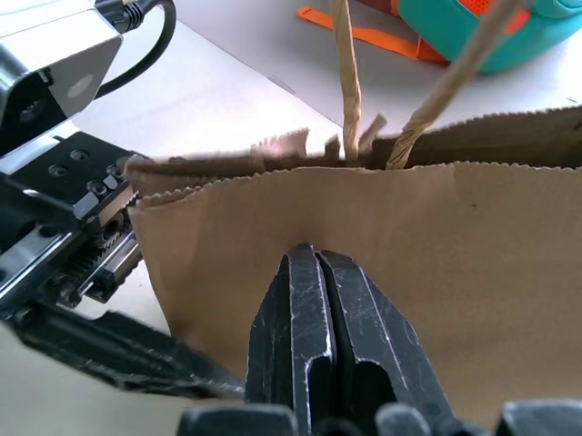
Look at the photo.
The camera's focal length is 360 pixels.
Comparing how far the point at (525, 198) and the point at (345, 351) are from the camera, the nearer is the point at (345, 351).
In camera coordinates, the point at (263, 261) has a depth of 0.106 m.
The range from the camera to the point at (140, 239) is 0.107 m.
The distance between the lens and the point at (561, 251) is 0.102 m.
